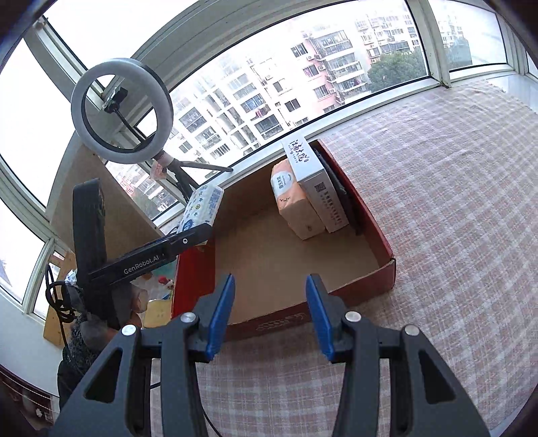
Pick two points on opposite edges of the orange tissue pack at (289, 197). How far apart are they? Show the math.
Actual span ~ 13.1 cm
Edges: (273, 167), (311, 237)
Apparent span = sqrt((311 - 273)**2 + (237 - 167)**2) = 80 px
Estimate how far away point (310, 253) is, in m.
0.31
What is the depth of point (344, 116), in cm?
45.8
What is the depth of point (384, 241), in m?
0.17
